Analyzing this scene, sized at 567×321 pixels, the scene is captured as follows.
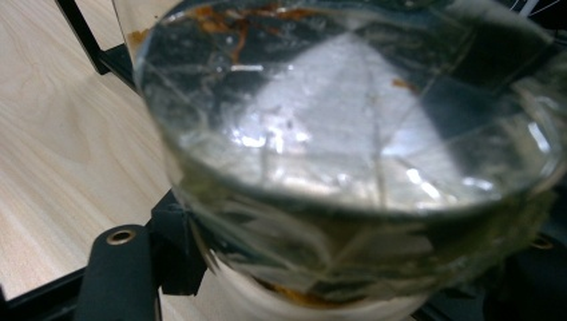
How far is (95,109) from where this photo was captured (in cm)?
24.1

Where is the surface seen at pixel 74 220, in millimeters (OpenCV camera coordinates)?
(-127, 36, 176)

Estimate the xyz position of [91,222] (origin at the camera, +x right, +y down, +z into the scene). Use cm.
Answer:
(-11.6, 3.8, 17.5)

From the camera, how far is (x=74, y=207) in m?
0.18

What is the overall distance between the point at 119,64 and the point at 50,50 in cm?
11.2

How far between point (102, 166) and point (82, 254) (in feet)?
0.21

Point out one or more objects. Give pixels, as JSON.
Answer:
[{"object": "jar", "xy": [348, 134]}]

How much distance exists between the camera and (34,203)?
0.599 feet

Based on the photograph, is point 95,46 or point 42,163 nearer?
point 42,163

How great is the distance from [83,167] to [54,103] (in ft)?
0.29

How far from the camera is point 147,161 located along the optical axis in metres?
0.21

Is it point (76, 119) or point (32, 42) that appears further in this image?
point (32, 42)

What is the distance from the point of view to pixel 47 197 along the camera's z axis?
0.611ft

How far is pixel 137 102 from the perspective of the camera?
0.25 meters

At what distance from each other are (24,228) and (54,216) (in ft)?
0.05

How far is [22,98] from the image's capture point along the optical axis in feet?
0.82

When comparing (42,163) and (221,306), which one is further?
(42,163)

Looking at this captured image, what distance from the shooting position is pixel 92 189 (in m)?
0.19
